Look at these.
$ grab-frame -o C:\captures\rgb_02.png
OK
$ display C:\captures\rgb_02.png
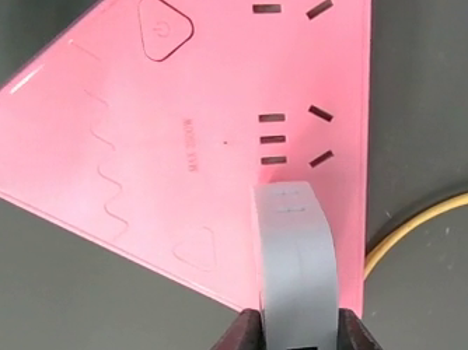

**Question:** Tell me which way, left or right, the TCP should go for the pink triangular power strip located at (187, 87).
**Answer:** left

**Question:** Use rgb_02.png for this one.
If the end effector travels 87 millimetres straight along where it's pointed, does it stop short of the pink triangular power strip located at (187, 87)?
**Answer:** nope

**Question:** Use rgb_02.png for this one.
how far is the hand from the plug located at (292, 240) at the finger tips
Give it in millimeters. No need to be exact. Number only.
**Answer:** 33

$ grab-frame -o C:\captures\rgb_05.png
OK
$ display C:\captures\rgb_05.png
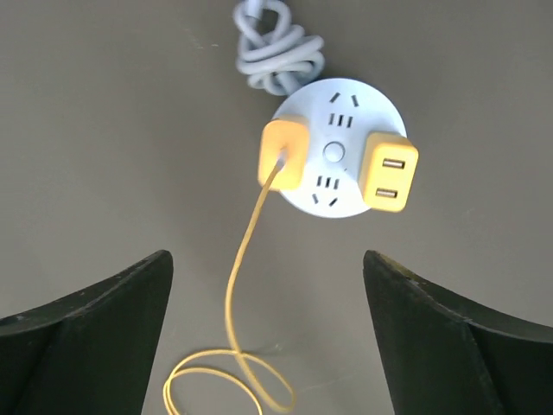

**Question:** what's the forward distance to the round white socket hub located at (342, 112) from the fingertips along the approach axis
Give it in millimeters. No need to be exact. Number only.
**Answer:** 119

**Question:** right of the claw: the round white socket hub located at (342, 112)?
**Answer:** yep

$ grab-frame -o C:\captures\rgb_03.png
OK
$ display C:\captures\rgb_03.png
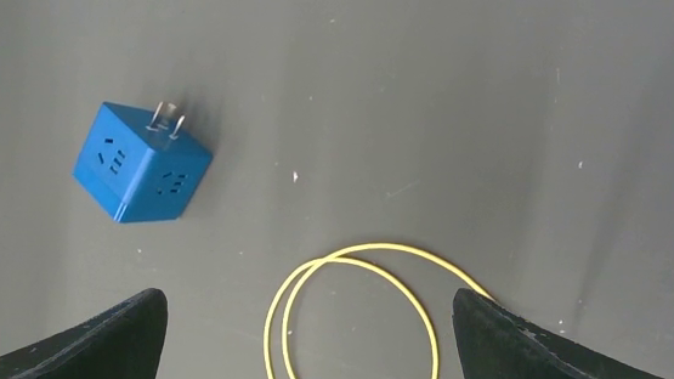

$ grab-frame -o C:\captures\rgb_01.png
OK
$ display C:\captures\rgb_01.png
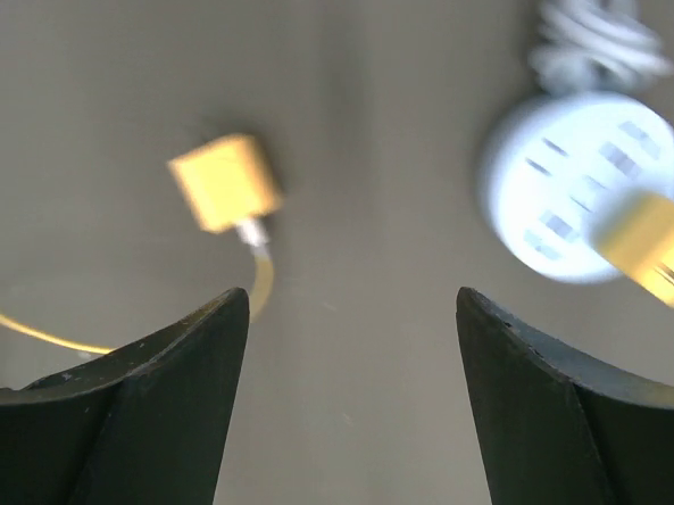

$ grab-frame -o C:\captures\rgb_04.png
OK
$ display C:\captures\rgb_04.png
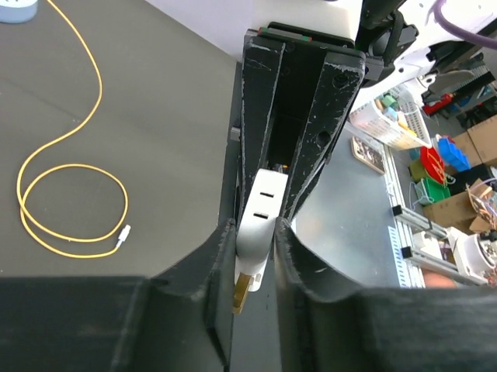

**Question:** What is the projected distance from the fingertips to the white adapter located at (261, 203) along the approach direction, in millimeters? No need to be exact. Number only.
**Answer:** 8

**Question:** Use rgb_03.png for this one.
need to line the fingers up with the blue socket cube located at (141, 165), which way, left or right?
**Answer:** left

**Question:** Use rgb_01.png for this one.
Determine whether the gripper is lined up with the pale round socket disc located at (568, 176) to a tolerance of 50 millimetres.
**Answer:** nope

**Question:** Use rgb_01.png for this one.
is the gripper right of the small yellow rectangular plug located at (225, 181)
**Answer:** yep

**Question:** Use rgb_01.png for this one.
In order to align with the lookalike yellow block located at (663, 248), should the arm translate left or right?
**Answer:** right

